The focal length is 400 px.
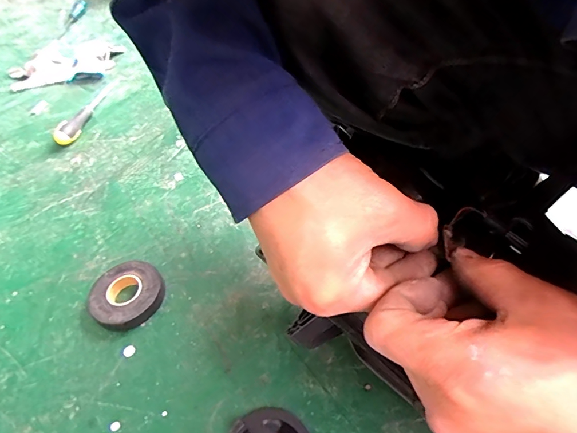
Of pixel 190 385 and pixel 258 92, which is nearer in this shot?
pixel 258 92

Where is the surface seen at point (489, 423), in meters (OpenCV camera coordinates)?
(0.074, 0.076, 0.148)

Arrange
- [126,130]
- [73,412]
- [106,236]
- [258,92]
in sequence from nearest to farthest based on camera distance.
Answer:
[258,92], [73,412], [106,236], [126,130]

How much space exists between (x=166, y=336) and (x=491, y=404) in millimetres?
394

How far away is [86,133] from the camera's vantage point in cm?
72.6

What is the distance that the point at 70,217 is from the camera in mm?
603

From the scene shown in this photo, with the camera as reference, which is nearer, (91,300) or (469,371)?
(469,371)

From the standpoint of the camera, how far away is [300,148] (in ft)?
0.61

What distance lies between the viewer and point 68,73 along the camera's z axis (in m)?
0.85

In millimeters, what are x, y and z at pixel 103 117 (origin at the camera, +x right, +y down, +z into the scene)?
(-346, -186, 757)

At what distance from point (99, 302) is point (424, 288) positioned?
0.41 meters

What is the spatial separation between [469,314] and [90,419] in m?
0.39

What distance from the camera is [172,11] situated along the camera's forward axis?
17.7cm

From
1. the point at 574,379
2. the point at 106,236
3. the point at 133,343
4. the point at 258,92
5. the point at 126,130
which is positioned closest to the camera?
the point at 574,379

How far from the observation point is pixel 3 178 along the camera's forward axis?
65.9cm

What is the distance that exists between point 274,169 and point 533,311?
123 mm

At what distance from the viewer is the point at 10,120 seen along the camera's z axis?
765mm

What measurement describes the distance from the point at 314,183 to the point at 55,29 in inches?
43.85

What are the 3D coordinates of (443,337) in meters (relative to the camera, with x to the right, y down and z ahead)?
(0.062, 0.048, 0.161)

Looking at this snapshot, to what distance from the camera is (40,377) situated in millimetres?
448

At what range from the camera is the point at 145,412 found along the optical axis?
0.42m

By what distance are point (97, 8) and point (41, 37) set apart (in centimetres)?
17.9

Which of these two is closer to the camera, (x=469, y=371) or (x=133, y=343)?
(x=469, y=371)
